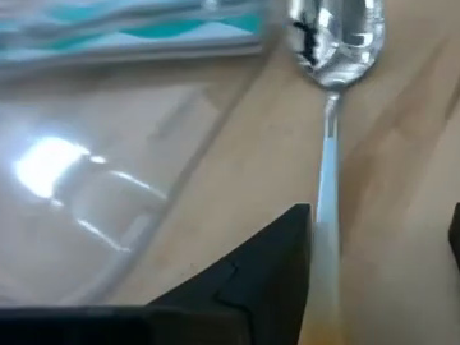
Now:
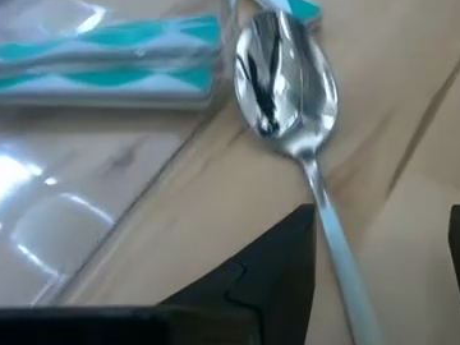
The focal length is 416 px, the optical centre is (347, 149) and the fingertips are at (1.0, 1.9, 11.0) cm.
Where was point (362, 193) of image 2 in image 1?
[420, 124]
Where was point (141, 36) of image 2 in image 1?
out of view
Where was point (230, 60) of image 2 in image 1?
[278, 1]
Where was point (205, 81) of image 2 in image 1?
[255, 25]
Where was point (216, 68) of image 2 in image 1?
[264, 12]
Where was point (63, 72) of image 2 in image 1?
[126, 27]
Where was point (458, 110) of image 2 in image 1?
out of view
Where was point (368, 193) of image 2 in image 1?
[425, 124]
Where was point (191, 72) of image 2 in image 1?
[241, 17]
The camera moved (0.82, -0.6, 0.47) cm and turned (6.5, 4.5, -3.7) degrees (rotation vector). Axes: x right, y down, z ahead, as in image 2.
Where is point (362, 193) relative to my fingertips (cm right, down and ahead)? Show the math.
In image 1: (420, 124)
Lens distortion: small
Without the rotation = (420, 124) rotated by (-6.5, -4.5, 3.7) degrees = (387, 175)
Disparity in x = 387 - 362 = 25 px
Pixels from centre = 387 - 347 = 40 px
Depth = (focal length · move right - pixels from centre · move ahead) / disparity = (416 · 0.82 - 40 · 0.47) / 25 = (341.12 - 18.8) / 25 = 322.32 / 25 = 12.9 cm
Right of the camera = (x - centre x) · depth / focal length = (362 - 347) · 12.9 / 416 = 0.5 cm
Down from the camera = (y - centre y) · depth / focal length = (193 - 149) · 12.9 / 416 = 1.4 cm
Offset = (right, down, depth) - fingertips = (0.5, 1.4, 12.9) - (1.0, 1.9, 11.0) = (-0.5, -0.5, 1.9) cm
Between the fingers? no
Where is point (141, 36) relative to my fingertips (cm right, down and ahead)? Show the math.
In image 1: out of view, so can't triangulate
Depth ≈ 14.6 cm
Right of the camera = (x - centre x) · depth / focal length = (141 - 347) · 14.6 / 416 = -7.2 cm
Down from the camera = (y - centre y) · depth / focal length = (36 - 149) · 14.6 / 416 = -4.0 cm
Offset = (right, down, depth) - fingertips = (-7.2, -4.0, 14.6) - (1.0, 1.9, 11.0) = (-8.2, -5.9, 3.6) cm
Between the fingers? no
